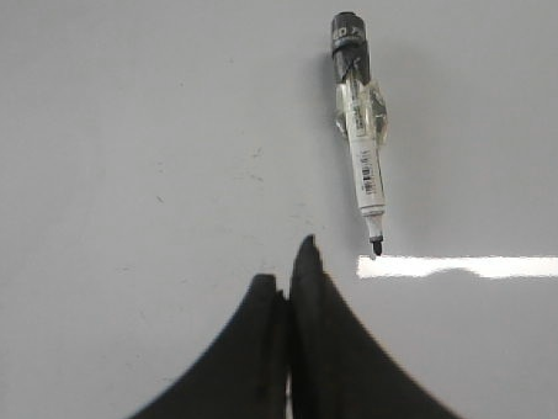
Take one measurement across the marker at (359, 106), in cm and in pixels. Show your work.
True size ≈ 12.8 cm
Edges: (353, 13), (370, 242)
Size in pixels = √((370 - 353)² + (242 - 13)²) = 230 px
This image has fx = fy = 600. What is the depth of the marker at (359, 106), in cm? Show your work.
Depth = focal length × true size / size in pixels = 600 × 12.8 / 230 = 33.4 cm
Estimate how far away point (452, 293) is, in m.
0.329
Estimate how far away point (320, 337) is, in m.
0.094
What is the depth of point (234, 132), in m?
0.358
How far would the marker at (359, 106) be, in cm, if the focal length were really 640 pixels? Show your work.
Depth = focal length × true size / size in pixels = 640 × 12.8 / 230 = 35.6 cm
